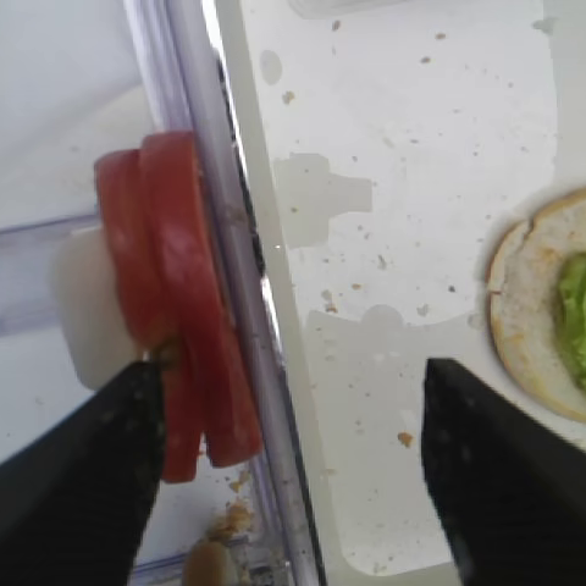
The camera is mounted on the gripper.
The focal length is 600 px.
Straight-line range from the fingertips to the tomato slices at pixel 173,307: 4 centimetres.
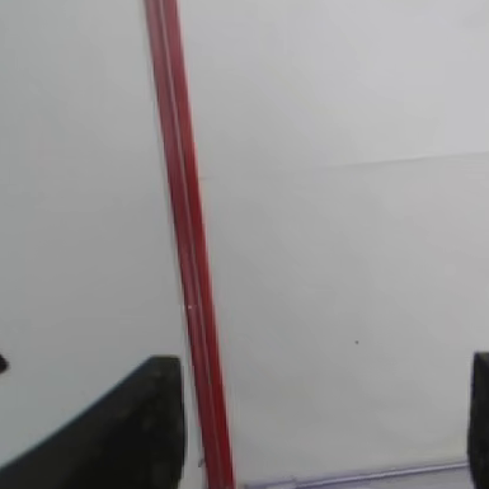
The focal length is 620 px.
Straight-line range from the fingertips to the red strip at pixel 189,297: 13 centimetres.
